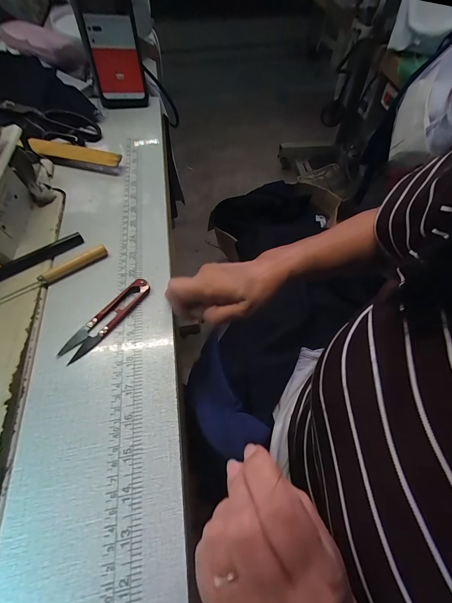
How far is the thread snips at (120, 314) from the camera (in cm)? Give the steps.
Opposite edges: (59, 357), (142, 278)
Real span ≈ 11.4 cm
Span in the image = √((142 − 59)² + (357 − 278)²) = 115 px
Focal length ≈ 270 px
Depth = focal length × real span ÷ span in the image = 270 × 11.4 ÷ 115 = 26.8 cm
